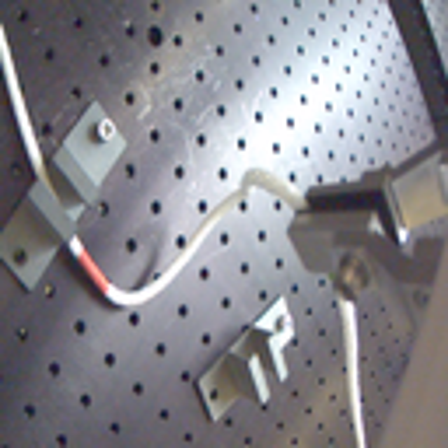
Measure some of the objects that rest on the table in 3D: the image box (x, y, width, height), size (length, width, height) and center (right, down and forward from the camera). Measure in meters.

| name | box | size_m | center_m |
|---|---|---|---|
| gray metal bracket | [200, 298, 94, 122] | [0.088, 0.033, 0.029] | [0.025, 0.076, 0.261] |

